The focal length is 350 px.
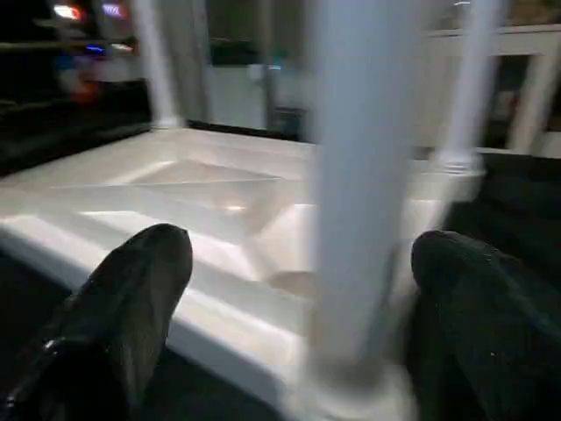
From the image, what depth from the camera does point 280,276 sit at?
10.95 inches

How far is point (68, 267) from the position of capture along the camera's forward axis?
11.41 inches

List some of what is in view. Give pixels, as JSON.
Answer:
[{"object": "leg", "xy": [365, 175]}]
